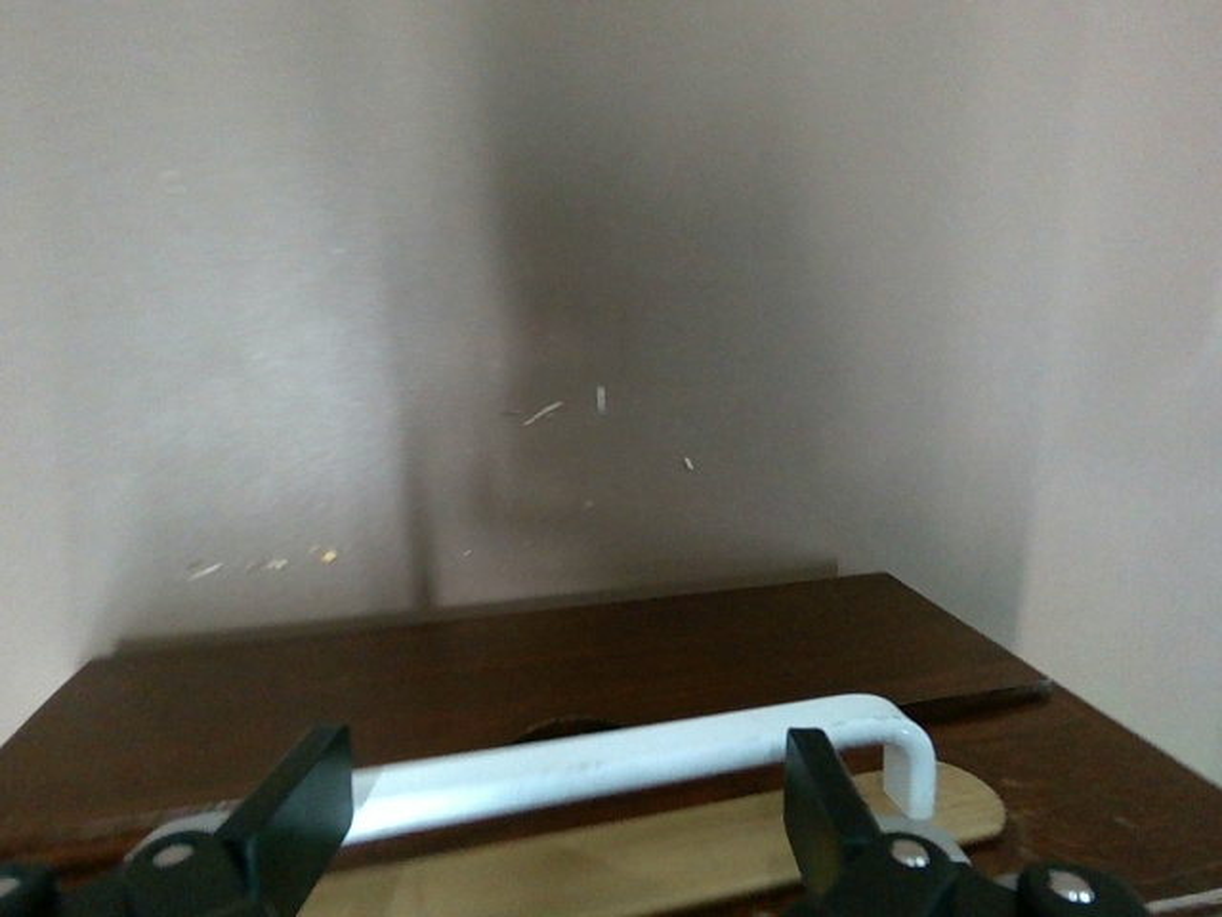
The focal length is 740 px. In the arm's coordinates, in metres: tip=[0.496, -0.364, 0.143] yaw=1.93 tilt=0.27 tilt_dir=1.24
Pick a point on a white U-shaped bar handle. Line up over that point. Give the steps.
White U-shaped bar handle: at (426, 793)
Spot straight below the gripper: (570, 746)
Offset right in the picture: about -0.031 m
Offset up in the picture: about -0.003 m
Picture right, in the arm's axes = (cos(yaw), sin(yaw)) = (cos(1.93), sin(1.93)) = (-0.352, 0.936)
Picture up, in the arm's axes = (-sin(yaw), cos(yaw)) = (-0.936, -0.352)
Move = offset right * picture right + offset up * picture up = -0.031 * (-0.352, 0.936) + (-0.003) * (-0.936, -0.352) = (0.014, -0.028) m
Target = tip + move = (0.496, -0.364) + (0.014, -0.028) = (0.510, -0.392) m
Distance to move = sqrt(0.014^2 + (-0.028)^2) = 0.031 m
Already lined up (within 0.02 m)? 0.031 >= 0.02, so no
